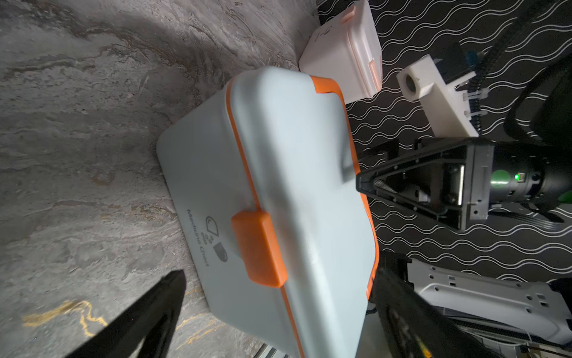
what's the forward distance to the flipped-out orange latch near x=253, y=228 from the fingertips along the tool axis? 0.041 metres
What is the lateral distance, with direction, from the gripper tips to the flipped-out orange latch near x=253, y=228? 0.019 metres to the left
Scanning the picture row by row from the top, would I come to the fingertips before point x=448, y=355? yes
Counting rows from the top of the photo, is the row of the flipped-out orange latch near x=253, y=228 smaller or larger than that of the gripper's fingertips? smaller
